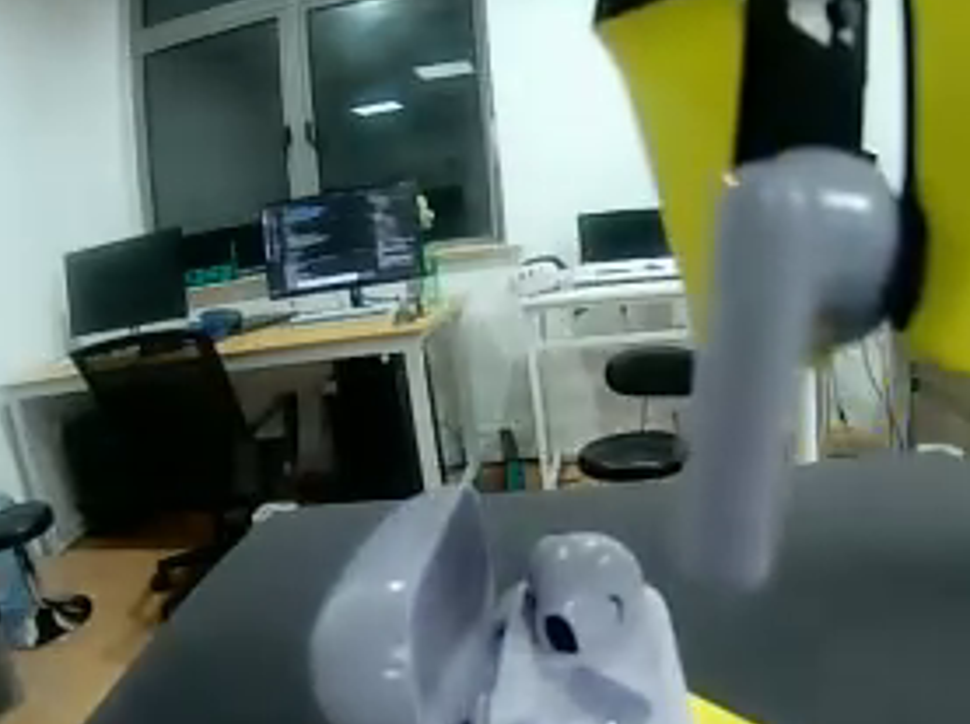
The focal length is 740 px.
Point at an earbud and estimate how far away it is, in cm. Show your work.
Pixel: (590, 582)
Edges: (580, 654), (589, 532)
Apparent size = √((589 − 580)² + (654 − 532)²) = 122 px
Actual size ≈ 1.6 cm
Depth = focal length × actual size ÷ apparent size = 740 × 1.6 ÷ 122 = 9.7 cm
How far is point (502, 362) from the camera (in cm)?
269.7
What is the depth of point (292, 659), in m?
0.428
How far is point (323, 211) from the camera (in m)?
2.349
